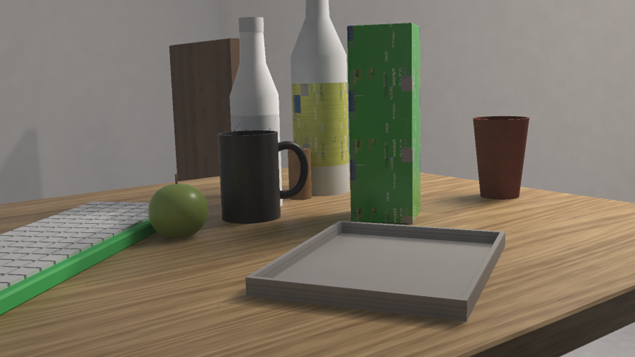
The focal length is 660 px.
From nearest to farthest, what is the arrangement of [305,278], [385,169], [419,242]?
[305,278], [419,242], [385,169]

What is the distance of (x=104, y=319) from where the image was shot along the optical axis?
0.455 meters

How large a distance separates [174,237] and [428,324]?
324 millimetres

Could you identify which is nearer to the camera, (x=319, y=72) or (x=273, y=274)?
(x=273, y=274)

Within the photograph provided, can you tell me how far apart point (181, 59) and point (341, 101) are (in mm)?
1508

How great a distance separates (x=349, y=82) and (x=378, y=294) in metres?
0.310

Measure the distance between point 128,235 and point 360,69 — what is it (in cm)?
29.1

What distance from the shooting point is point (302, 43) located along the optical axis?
86.9 cm

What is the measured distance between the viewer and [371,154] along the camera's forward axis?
27.98 inches

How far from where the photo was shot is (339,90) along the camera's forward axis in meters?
0.875

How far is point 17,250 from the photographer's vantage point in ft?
1.914

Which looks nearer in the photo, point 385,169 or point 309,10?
point 385,169

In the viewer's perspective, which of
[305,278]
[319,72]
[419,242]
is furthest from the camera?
[319,72]

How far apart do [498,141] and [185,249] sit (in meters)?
0.408

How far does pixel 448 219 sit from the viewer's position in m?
0.726

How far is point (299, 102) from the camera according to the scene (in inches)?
34.58

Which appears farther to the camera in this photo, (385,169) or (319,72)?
(319,72)

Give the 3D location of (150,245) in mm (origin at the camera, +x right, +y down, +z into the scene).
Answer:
(-164, 66, 652)

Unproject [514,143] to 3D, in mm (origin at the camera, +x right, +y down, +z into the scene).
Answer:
(241, -43, 813)

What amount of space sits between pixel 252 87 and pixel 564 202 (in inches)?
15.81

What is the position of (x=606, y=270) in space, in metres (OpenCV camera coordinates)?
(0.232, 0.074, 0.531)

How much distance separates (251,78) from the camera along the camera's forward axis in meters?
0.790

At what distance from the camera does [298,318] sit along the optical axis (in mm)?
446
